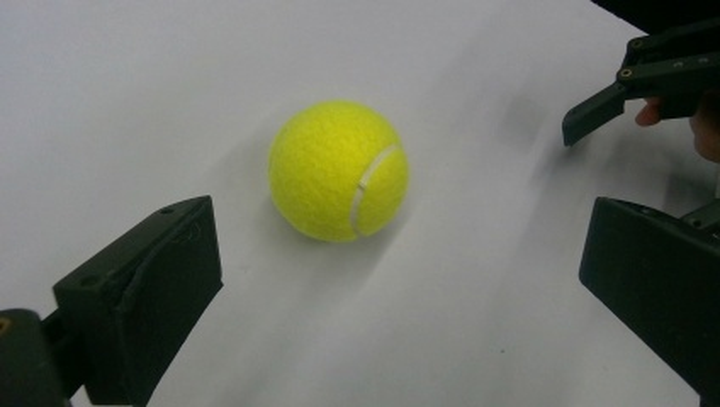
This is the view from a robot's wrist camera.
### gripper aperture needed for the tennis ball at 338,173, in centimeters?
6.1

